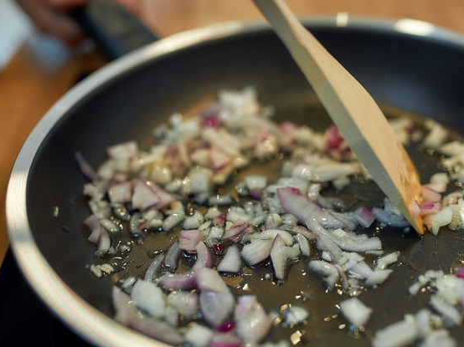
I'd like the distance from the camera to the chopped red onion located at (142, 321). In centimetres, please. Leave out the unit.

27.8

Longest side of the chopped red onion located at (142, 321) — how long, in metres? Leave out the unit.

0.035

